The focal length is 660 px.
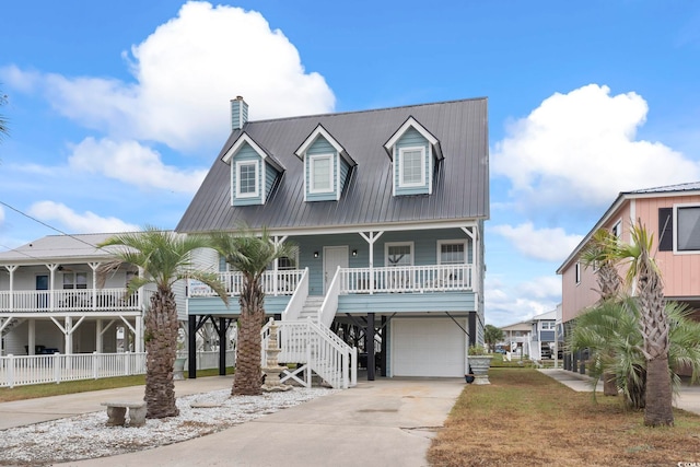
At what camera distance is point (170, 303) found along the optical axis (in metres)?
12.0

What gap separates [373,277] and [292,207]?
13.8 feet

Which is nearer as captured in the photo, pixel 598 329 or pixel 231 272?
pixel 598 329

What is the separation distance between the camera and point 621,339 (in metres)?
11.6

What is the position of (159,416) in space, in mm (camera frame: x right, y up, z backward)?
(-3362, -3218, -11602)

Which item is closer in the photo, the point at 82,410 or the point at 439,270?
the point at 82,410

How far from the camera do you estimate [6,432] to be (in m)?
10.6

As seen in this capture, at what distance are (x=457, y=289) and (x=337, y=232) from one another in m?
4.50

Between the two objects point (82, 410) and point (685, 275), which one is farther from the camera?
point (685, 275)

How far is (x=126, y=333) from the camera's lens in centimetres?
3491

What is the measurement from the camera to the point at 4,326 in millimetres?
29281

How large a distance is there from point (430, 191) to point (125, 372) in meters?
12.9

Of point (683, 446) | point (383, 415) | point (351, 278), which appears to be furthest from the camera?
point (351, 278)

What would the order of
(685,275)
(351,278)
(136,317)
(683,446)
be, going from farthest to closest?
(136,317), (351,278), (685,275), (683,446)

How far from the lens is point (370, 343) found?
823 inches

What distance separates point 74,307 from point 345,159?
14180mm

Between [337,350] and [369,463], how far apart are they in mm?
10080

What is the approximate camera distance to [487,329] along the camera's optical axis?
7419 centimetres

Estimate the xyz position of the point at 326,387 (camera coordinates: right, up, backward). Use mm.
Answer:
(-638, -4186, -17875)

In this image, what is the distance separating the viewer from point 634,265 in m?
10.8

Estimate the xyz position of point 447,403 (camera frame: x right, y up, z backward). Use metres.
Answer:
(2.08, -3.60, -14.00)

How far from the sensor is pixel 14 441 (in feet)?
32.2

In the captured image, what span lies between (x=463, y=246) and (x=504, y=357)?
31.0m
